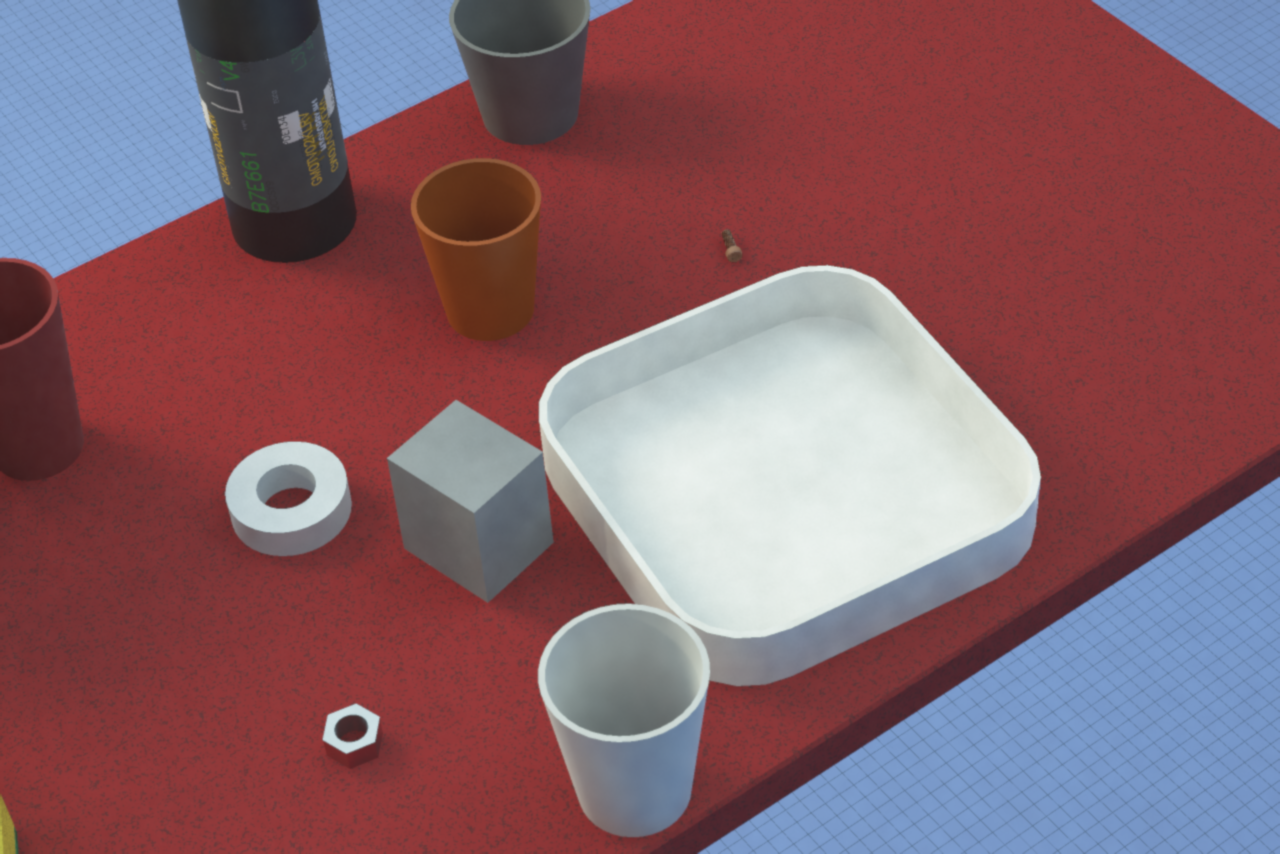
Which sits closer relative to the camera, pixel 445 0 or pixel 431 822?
pixel 431 822

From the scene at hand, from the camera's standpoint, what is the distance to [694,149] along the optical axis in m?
1.480

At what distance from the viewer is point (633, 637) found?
1128mm

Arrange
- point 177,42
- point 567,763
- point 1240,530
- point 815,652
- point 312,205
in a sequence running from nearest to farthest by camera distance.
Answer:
point 567,763 < point 815,652 < point 312,205 < point 1240,530 < point 177,42

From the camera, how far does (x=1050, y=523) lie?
1261mm

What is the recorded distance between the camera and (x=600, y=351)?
131.0 cm

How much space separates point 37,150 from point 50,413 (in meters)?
1.764

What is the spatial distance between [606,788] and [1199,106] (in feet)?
2.087

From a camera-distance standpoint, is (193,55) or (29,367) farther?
(193,55)

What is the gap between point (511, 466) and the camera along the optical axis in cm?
121.2

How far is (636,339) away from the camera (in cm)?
131.5

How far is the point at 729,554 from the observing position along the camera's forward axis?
49.36 inches

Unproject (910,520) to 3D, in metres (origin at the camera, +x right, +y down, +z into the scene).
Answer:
(0.142, 0.049, 1.263)

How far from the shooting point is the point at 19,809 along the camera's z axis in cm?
117.1

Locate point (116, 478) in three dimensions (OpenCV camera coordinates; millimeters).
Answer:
(-286, 28, 1317)

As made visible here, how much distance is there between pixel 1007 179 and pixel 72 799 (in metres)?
0.656

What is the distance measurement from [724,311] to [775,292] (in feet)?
0.108
